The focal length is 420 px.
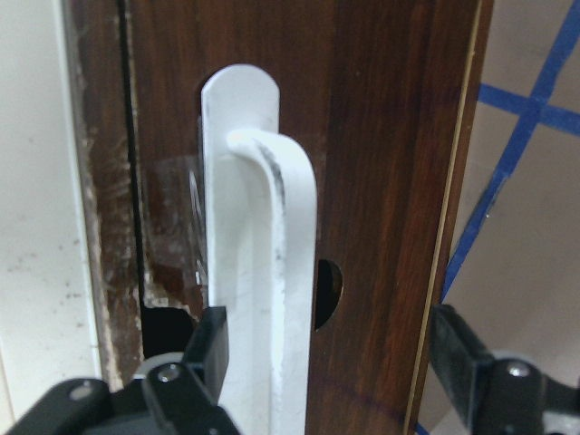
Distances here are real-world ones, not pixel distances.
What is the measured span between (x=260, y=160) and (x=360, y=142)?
75mm

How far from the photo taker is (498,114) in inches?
8.99

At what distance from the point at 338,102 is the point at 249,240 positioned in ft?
0.22

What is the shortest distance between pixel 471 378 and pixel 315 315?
0.328 feet

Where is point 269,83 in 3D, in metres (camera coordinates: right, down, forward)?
(-0.009, -0.045, 0.144)

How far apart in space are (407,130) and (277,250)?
0.11 m

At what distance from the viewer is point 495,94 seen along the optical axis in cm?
22.8

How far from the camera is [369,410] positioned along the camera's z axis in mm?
262

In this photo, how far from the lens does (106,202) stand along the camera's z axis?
125 millimetres

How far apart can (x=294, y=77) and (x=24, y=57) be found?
84mm

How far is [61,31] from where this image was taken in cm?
11.0

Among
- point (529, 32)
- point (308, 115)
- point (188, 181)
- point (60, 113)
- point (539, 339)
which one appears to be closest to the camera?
point (60, 113)

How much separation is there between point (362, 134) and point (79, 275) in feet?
0.41

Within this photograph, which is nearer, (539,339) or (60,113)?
(60,113)

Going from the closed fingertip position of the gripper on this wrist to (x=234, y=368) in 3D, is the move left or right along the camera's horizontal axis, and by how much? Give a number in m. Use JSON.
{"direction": "left", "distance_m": 0.036}

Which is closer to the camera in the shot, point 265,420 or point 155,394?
point 155,394

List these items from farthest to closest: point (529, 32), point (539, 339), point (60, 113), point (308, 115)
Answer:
1. point (539, 339)
2. point (529, 32)
3. point (308, 115)
4. point (60, 113)

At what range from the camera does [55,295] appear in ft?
0.43

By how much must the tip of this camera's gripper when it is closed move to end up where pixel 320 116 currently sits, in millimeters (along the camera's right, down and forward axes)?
(-2, -78, 9)

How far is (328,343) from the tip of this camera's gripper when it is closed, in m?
0.06

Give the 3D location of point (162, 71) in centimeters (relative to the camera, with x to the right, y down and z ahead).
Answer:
(-3.9, -4.3, 12.4)

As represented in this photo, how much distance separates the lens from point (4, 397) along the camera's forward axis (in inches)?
5.12

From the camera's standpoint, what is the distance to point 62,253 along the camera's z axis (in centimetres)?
12.8

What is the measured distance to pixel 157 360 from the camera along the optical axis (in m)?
0.11

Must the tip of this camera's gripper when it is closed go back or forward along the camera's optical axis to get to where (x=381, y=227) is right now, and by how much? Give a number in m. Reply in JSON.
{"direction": "forward", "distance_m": 0.057}

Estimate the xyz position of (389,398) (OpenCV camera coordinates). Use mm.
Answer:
(59, 118, 274)
